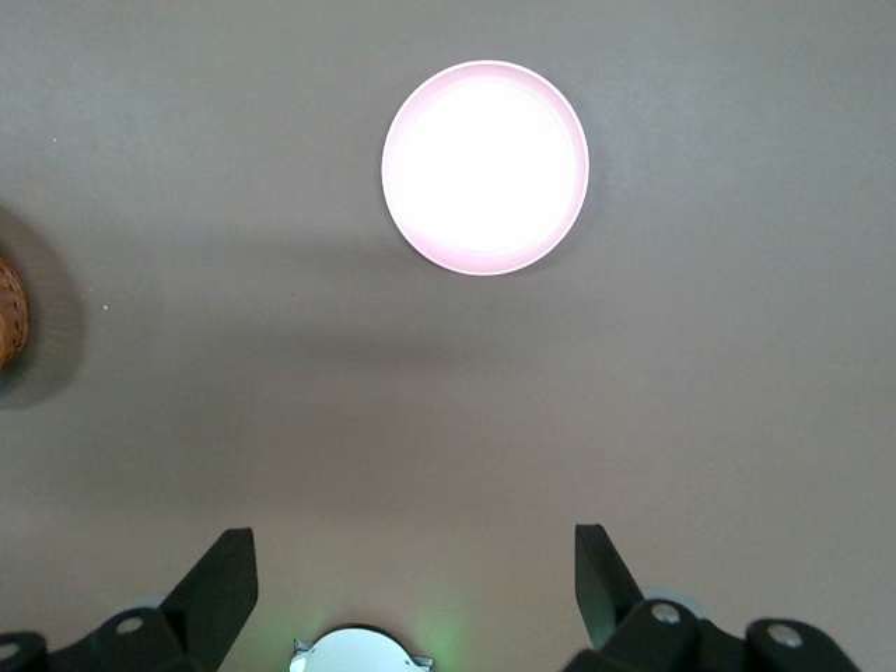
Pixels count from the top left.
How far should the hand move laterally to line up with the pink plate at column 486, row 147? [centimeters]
The TCP must translate sideways to align with the pink plate at column 486, row 147, by 4.8 cm right.
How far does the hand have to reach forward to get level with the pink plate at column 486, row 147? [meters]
Along where the gripper points, the separation between its tips and the pink plate at column 486, row 147 is 0.385 m.
